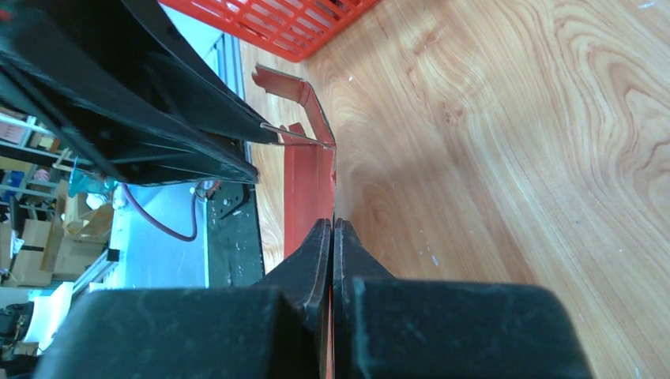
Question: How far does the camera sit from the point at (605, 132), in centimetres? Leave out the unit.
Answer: 21.4

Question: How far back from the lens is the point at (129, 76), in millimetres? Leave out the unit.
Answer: 185

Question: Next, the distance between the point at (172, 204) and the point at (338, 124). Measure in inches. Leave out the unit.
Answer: 16.5

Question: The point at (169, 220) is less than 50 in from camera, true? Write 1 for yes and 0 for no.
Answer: 1

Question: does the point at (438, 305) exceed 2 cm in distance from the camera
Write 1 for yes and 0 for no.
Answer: 1

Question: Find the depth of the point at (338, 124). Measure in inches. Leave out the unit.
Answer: 15.3

